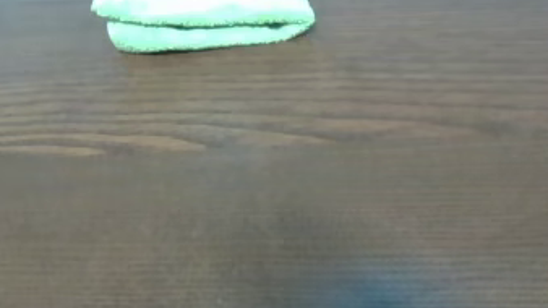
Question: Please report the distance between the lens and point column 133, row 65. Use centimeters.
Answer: 38.0 cm.

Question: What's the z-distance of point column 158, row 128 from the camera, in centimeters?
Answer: 32.9 cm.

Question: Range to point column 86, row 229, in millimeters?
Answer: 274 mm.

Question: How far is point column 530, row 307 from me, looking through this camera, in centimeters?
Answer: 23.5 cm.

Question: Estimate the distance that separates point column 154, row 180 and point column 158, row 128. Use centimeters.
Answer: 4.4 cm.

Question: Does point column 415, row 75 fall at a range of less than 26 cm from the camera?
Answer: No.

